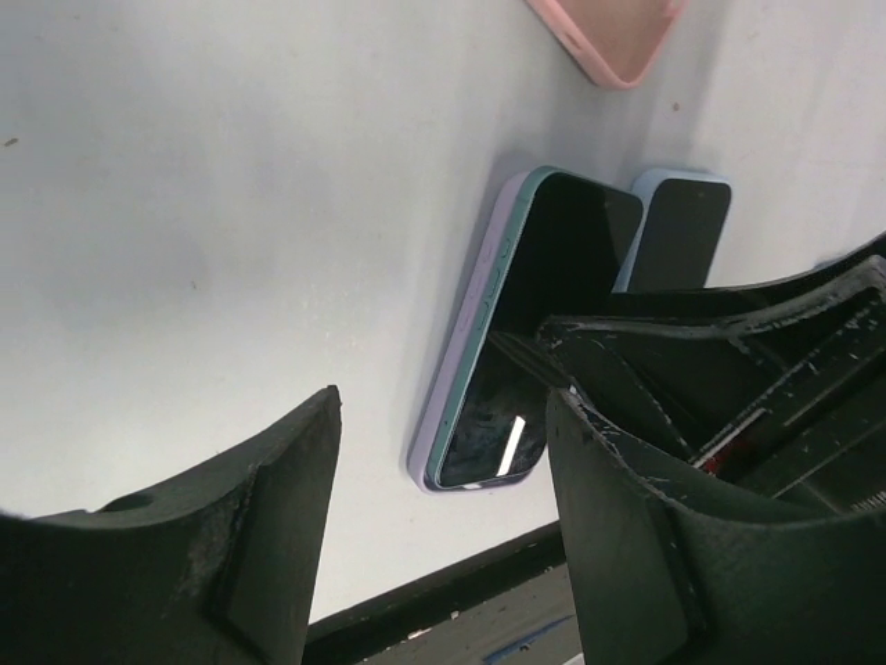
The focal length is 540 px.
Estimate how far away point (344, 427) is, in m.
0.222
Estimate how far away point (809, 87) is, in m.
0.310
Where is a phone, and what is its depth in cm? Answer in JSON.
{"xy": [561, 229], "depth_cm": 21.4}
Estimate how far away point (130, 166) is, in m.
0.146
